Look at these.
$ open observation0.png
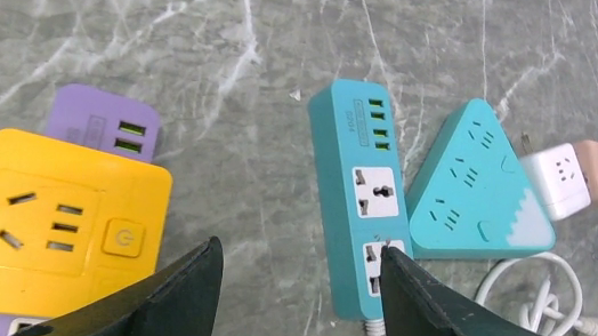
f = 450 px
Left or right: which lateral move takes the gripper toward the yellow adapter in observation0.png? Left.
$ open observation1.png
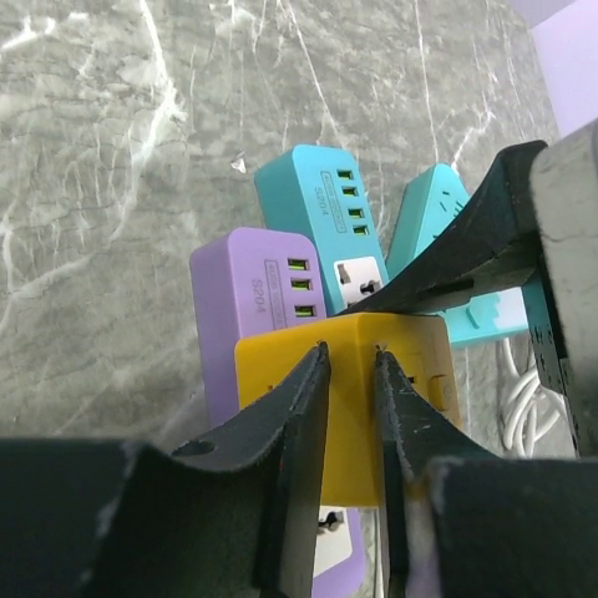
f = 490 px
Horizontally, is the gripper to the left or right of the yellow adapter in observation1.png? Left.
